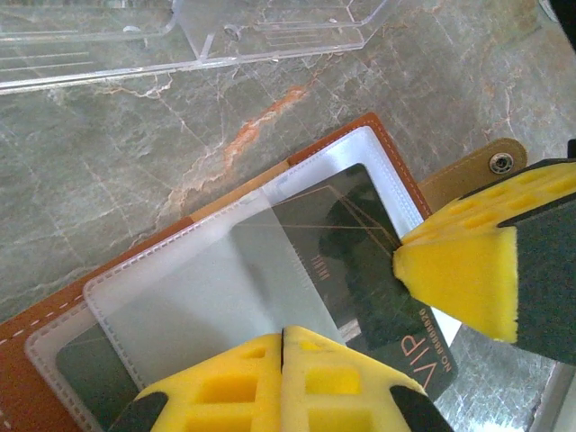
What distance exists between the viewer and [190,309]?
0.09 metres

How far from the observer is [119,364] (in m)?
0.08

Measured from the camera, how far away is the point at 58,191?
87 mm

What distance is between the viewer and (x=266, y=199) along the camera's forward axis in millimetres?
110

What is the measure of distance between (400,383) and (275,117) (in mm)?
100

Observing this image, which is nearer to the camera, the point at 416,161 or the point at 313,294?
the point at 313,294

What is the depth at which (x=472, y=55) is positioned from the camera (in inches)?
10.12

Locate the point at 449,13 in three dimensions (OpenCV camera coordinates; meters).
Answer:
(0.120, -0.147, 0.254)

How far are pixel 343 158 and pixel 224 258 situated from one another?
6.5cm

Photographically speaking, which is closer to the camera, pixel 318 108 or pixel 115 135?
pixel 115 135

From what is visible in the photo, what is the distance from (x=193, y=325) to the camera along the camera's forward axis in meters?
0.09

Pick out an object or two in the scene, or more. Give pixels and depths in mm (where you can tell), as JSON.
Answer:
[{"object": "clear plastic tray", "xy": [270, 27]}, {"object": "dark card", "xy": [360, 261], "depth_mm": 119}]

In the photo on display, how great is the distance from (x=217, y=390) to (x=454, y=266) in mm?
76

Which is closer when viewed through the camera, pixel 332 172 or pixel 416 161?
pixel 332 172

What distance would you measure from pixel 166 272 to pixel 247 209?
0.096 feet

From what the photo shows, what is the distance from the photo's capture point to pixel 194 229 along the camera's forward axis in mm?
98

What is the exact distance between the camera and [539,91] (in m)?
0.33

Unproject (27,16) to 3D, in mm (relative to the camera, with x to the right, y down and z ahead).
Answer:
(-68, -53, 93)
